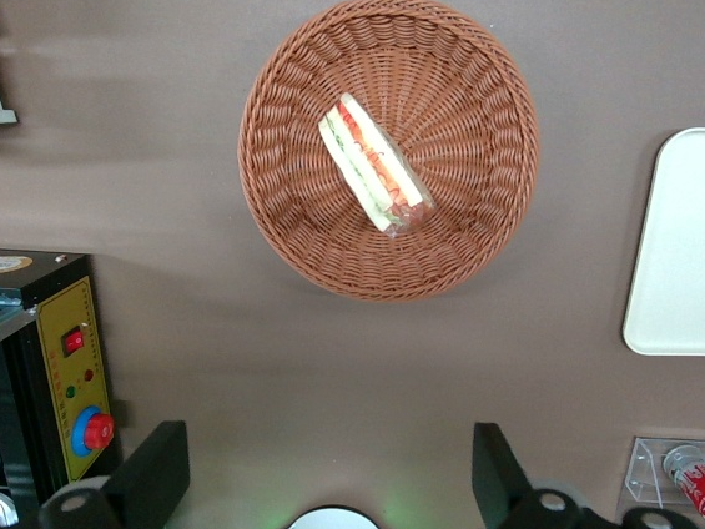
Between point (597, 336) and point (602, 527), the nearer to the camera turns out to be point (602, 527).
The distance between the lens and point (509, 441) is 632 millimeters.
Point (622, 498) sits 650 millimeters from the camera.
